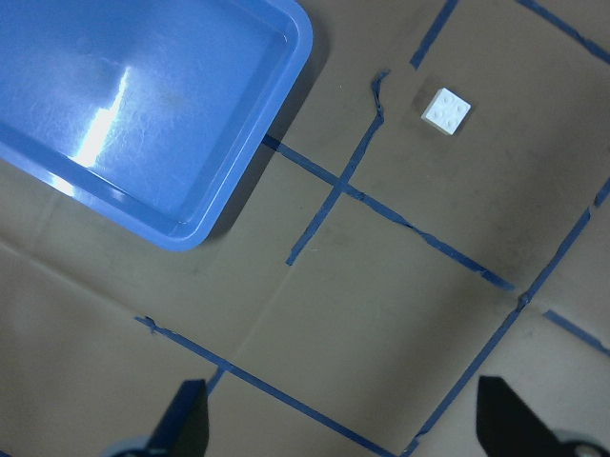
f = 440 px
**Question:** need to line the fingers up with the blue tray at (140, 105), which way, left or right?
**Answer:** left

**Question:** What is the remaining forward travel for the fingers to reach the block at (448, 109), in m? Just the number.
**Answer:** 0.279

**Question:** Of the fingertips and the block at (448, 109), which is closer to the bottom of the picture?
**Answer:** the fingertips

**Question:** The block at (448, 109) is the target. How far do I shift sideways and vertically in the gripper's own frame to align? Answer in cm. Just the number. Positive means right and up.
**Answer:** [12.2, 14.1]

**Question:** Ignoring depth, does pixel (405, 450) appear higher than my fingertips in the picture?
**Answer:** no

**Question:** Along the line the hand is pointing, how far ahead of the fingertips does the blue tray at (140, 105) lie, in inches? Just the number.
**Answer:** 11.8

